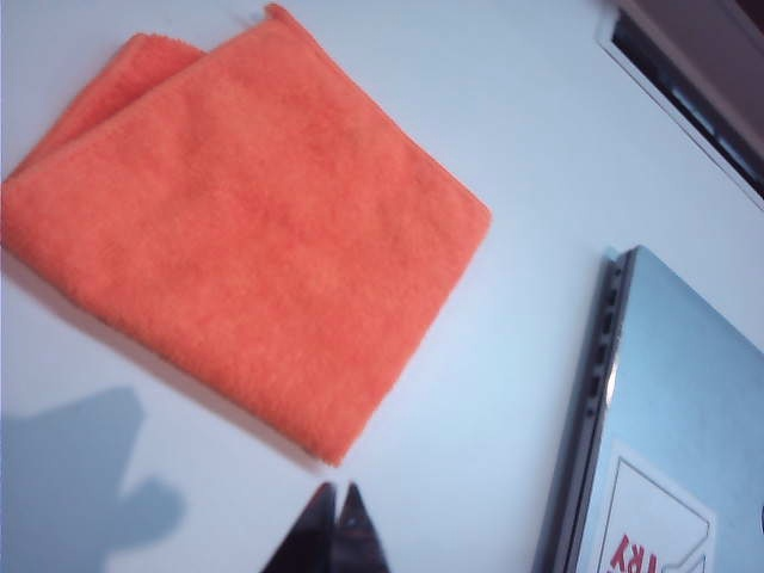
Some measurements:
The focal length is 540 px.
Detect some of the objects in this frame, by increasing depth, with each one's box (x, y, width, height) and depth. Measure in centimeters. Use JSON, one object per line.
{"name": "orange cloth", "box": [2, 5, 487, 459], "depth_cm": 22.0}
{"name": "blue spiral notebook", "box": [552, 247, 212, 326], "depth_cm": 29.6}

